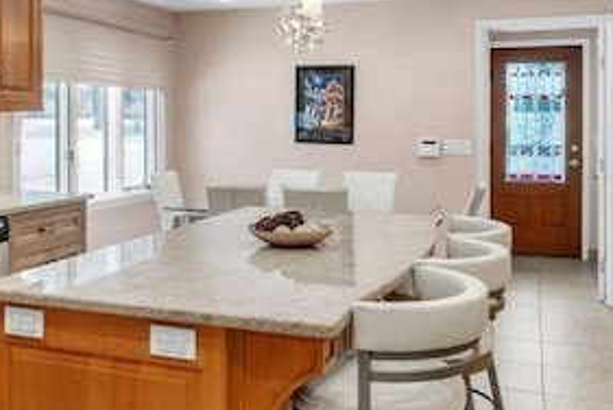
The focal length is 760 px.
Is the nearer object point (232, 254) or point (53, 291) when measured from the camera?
point (53, 291)

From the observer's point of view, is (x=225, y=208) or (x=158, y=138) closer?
(x=225, y=208)

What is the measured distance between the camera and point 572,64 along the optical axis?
766 cm

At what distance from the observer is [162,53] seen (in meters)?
6.66

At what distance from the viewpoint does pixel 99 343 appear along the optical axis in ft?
6.40

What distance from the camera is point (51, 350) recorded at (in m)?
2.00

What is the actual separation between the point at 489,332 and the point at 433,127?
3.73 metres

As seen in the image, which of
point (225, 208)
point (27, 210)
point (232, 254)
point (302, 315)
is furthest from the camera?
point (225, 208)

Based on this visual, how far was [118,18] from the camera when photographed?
5.80 meters

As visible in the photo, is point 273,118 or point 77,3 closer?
point 77,3

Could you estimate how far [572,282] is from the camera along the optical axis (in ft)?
22.3

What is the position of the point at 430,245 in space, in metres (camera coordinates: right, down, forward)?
(0.45, 0.14, 2.93)

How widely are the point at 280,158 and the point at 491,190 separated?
2.39 meters

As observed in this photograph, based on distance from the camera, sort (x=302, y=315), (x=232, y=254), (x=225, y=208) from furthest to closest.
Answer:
(x=225, y=208), (x=232, y=254), (x=302, y=315)

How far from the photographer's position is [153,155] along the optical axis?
22.2 ft

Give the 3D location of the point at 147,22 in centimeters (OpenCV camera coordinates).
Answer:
(-136, -156, 629)

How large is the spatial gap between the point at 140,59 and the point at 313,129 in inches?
63.0

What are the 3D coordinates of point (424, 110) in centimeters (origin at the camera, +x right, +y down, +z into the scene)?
(95, -79, 637)

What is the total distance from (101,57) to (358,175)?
2156mm

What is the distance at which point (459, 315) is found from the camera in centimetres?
193

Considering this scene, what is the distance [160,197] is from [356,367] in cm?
326

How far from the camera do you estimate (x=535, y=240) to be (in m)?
7.96

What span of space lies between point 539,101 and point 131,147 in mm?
4059
